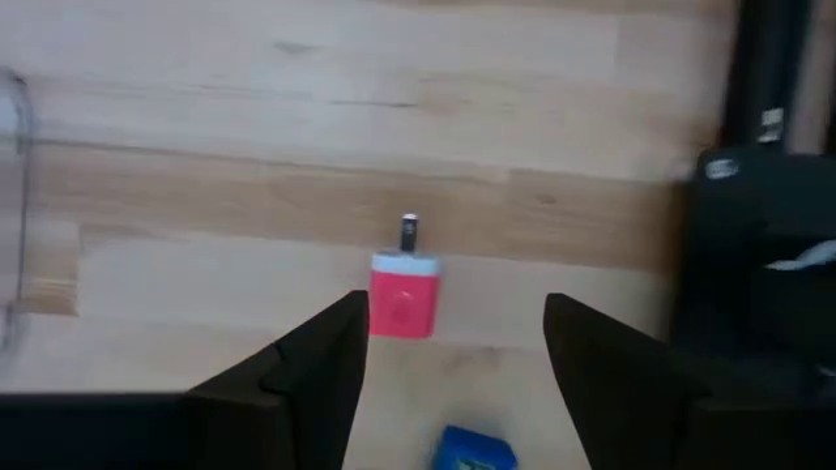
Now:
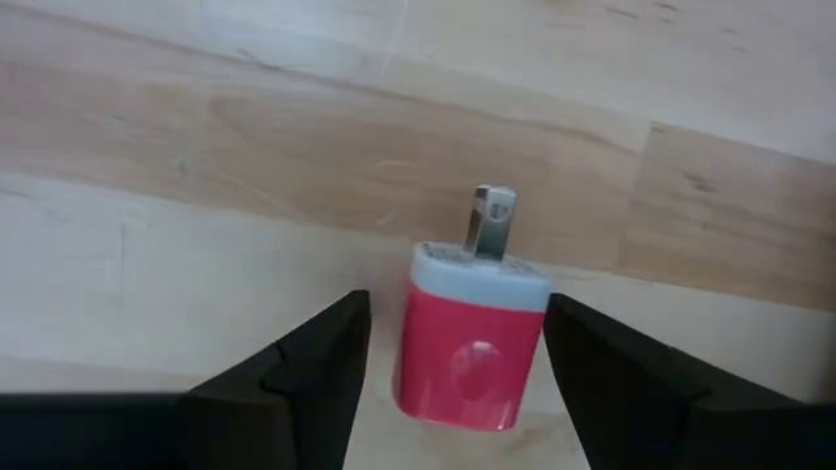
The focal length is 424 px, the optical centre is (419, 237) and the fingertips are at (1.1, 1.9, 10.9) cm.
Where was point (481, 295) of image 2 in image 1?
[402, 270]
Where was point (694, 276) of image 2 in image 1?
[551, 255]
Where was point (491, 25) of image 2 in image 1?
[409, 127]
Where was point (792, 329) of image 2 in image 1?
[620, 283]
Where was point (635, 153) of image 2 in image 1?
[502, 187]
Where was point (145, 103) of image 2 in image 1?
[238, 191]
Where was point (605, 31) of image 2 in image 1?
[474, 121]
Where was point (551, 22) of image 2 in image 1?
[442, 121]
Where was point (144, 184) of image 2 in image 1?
[242, 231]
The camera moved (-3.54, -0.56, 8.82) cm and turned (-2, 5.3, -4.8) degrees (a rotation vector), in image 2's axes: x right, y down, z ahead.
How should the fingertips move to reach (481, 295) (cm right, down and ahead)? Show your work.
Match in image 1: (402, 270)
Lens distortion: small
With the camera's turn undone = (402, 270) rotated by (2, -5.3, 4.8) degrees = (360, 252)
Disparity in x = 360 − 481 = -121 px
Pixels from centre = 360 − 419 = -59 px
Depth = (focal length × move right − pixels from centre × move ahead) / disparity = (424 × (-3.54) − (-59) × 8.82) / (-121) = (-1500.96 − (-520.38)) / (-121) = -980.58 / (-121) = 8.1 cm
Right of the camera = (x − centre x) × depth / focal length = (481 − 419) × 8.1 / 424 = 1.2 cm
Down from the camera = (y − centre y) × depth / focal length = (295 − 237) × 8.1 / 424 = 1.1 cm
From the fingertips = (right, down, depth) − fingertips = (1.2, 1.1, 8.1) − (1.1, 1.9, 10.9) = (0.1, -0.8, -2.8) cm
Between the fingers? maybe
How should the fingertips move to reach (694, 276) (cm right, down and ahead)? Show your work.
Match in image 1: (551, 255)
Lens distortion: small
With the camera's turn undone = (551, 255) rotated by (2, -5.3, 4.8) degrees = (508, 249)
Disparity in x = 508 − 694 = -186 px
Pixels from centre = 508 − 419 = 89 px
Depth = (focal length × move right − pixels from centre × move ahead) / disparity = (424 × (-3.54) − 89 × 8.82) / (-186) = (-1500.96 − 784.98) / (-186) = -2285.94 / (-186) = 12.3 cm
Right of the camera = (x − centre x) × depth / focal length = (694 − 419) × 12.3 / 424 = 8.0 cm
Down from the camera = (y − centre y) × depth / focal length = (276 − 237) × 12.3 / 424 = 1.1 cm
From the fingertips = (right, down, depth) − fingertips = (8.0, 1.1, 12.3) − (1.1, 1.9, 10.9) = (6.9, -0.8, 1.4) cm
Between the fingers? no
